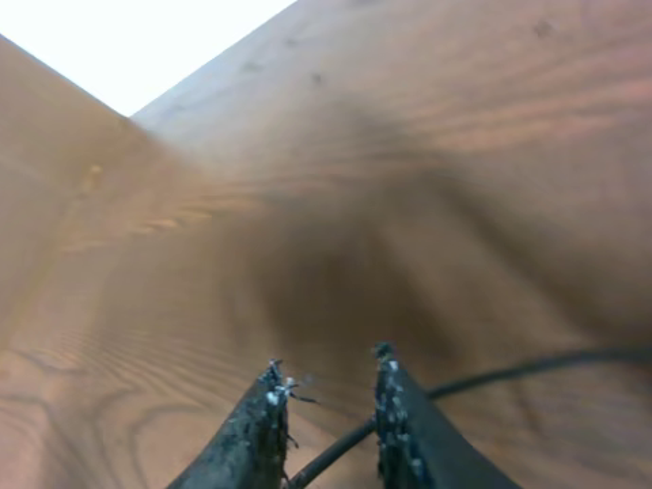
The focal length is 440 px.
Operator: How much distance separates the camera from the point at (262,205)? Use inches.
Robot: About 16.0 inches.
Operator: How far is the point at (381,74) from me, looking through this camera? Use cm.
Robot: About 37.5 centimeters.
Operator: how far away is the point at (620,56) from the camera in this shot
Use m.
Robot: About 0.232 meters.
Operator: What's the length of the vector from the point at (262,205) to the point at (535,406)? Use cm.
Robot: About 28.4 centimeters.
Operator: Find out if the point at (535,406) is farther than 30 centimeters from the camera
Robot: No.
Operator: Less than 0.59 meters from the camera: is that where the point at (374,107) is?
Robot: Yes.
